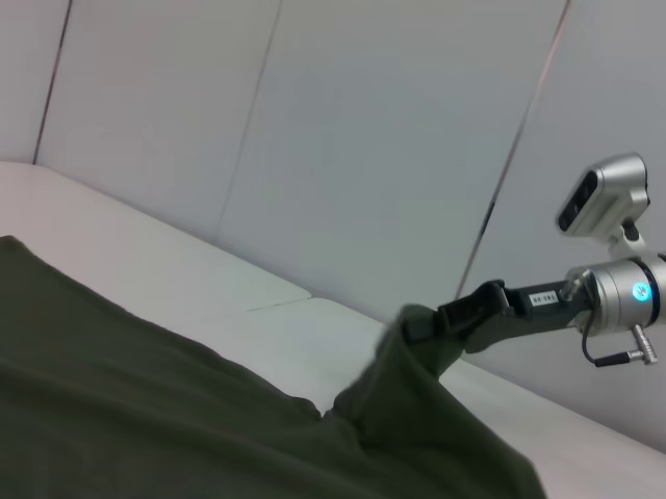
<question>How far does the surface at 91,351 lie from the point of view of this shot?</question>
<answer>Approximately 0.507 m</answer>
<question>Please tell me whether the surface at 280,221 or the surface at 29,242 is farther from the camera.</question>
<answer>The surface at 280,221</answer>
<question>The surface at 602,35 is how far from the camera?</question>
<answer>Approximately 0.760 m</answer>
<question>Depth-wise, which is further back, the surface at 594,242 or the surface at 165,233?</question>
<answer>The surface at 165,233</answer>
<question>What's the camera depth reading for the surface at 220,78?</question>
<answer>Approximately 0.987 m</answer>
